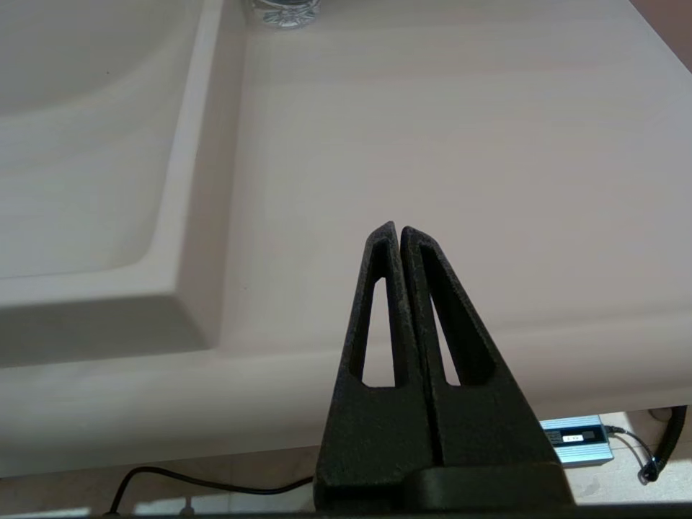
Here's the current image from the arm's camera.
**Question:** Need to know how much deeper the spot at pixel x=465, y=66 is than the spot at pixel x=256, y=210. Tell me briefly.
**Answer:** Close to 10.0 cm.

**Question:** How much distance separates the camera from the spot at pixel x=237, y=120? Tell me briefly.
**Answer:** The camera is 36.5 cm from the spot at pixel x=237, y=120.

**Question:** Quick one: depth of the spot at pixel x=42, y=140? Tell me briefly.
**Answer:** About 41.8 cm.

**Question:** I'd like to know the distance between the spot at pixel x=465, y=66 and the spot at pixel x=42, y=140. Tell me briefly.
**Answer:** It comes to 38.0 cm.

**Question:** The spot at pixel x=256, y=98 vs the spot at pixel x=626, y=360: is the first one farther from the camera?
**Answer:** yes

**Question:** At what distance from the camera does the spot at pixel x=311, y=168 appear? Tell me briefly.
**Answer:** 33.8 cm or so.

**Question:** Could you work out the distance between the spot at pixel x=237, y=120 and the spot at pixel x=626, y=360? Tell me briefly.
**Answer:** My estimate is 30.9 cm.

